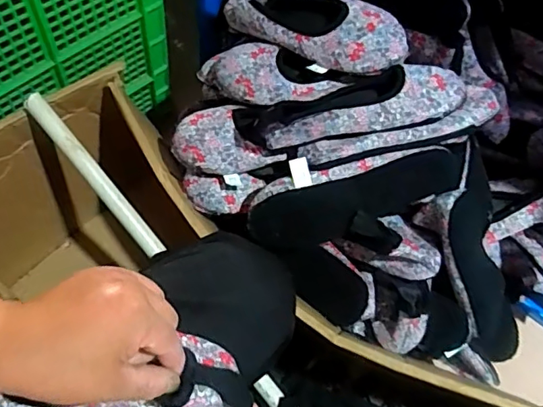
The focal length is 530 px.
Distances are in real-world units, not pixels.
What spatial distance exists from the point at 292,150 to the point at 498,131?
0.359m

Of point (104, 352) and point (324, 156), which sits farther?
point (324, 156)

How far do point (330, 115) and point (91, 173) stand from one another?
0.314 meters

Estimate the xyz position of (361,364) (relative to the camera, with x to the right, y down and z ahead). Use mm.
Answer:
(131, 233, 794)

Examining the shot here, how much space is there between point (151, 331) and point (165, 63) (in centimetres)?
66.7

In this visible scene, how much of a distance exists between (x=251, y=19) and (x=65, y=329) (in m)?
0.495

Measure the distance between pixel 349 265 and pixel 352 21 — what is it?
12.00 inches

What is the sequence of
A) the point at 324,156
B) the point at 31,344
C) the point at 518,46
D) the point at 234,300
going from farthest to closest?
the point at 518,46 > the point at 324,156 > the point at 234,300 > the point at 31,344

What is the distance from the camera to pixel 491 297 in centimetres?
74.6

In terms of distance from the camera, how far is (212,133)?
665 mm

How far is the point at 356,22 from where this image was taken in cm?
64.7

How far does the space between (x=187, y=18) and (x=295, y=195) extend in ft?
2.151

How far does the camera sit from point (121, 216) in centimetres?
68.4

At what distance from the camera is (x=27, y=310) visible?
33.3 centimetres

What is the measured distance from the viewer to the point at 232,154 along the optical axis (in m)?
0.665

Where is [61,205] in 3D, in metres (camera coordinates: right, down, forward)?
(-0.281, 0.002, 0.701)

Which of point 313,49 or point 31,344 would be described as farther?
point 313,49

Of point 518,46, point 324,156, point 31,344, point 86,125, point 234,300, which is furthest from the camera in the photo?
point 518,46

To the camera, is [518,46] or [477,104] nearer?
[477,104]

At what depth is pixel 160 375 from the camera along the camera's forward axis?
1.210 ft

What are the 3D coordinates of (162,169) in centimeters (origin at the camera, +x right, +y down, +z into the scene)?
(-14.3, -4.5, 68.4)

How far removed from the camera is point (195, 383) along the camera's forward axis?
380 mm

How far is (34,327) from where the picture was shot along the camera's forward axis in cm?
32.3
